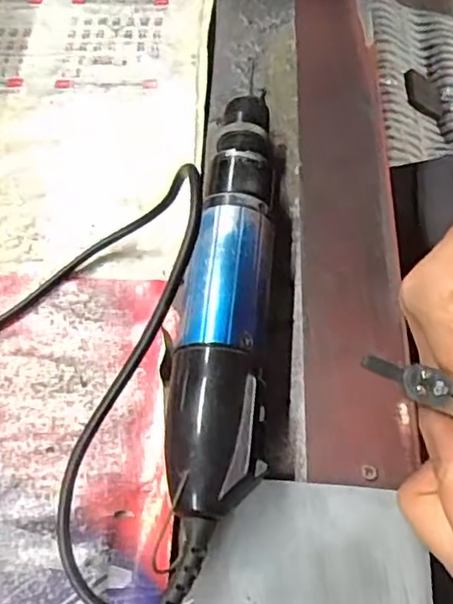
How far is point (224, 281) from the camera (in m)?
0.27
